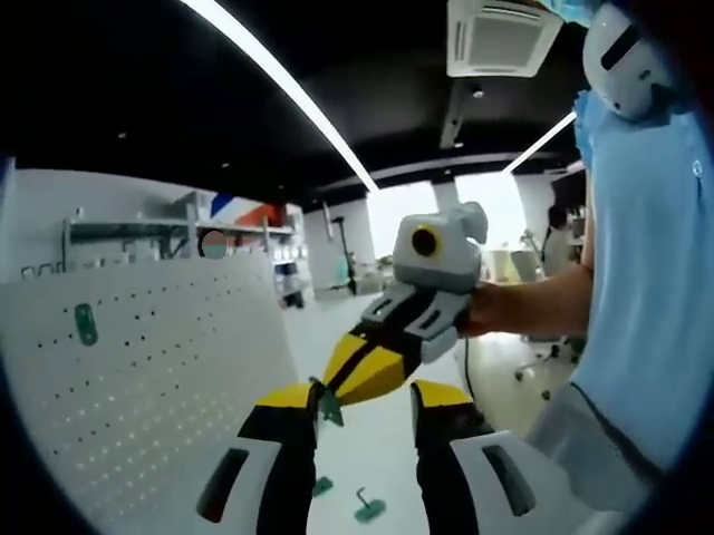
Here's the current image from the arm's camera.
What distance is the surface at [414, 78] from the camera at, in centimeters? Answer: ~202.8cm
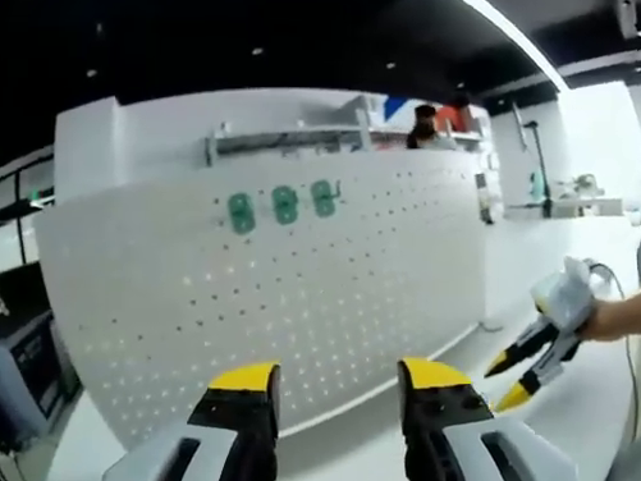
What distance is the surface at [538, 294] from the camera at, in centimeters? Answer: ~24.1cm
